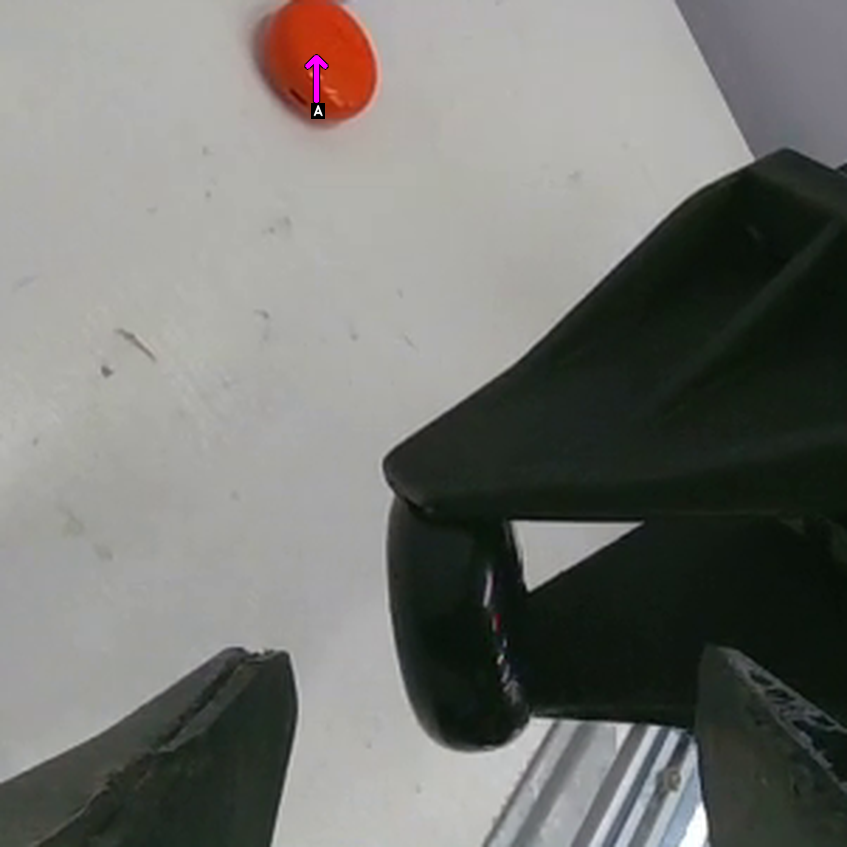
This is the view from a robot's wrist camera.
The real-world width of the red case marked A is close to 49 mm.
